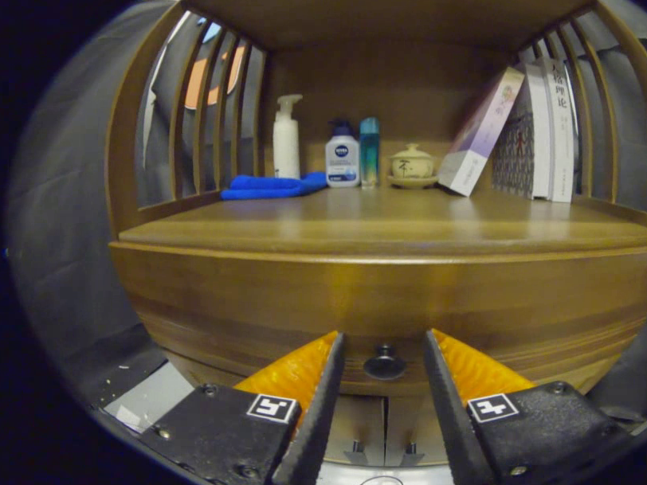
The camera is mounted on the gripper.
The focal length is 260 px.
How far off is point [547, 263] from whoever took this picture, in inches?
4.0 in.
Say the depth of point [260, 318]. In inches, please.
6.2 in.
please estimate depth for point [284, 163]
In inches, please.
16.3 in.
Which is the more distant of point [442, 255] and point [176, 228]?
Point [176, 228].
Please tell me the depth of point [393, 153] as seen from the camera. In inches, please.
17.1 in.
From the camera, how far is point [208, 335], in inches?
7.1 in.
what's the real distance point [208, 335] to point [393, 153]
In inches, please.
17.1 in.
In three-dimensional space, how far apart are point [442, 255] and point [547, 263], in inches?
2.5 in.
